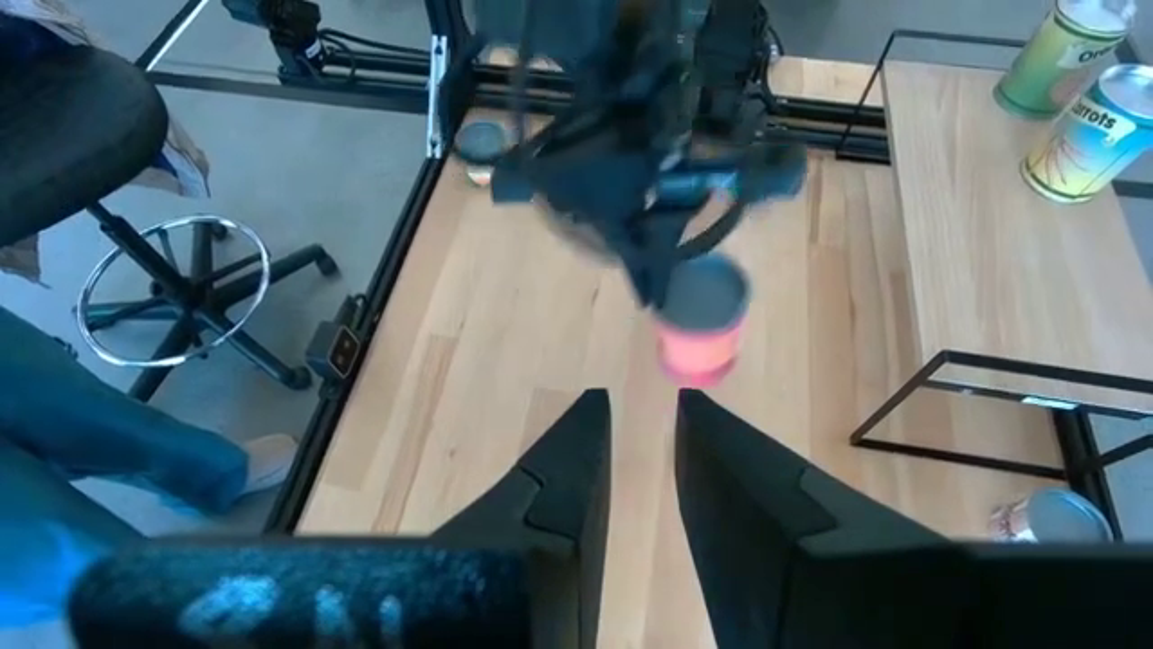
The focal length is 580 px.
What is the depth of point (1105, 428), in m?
0.555
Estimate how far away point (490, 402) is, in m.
0.605
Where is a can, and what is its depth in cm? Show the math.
Pixel: (1099, 137)
Opposite edges: (1070, 105), (1126, 164)
Apparent size = sqrt((1126 - 1070)^2 + (164 - 105)^2) = 81 px
Physical size: about 6.9 cm
Depth = focal length * physical size / apparent size = 580 * 6.9 / 81 = 49.4 cm
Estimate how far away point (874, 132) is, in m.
0.778
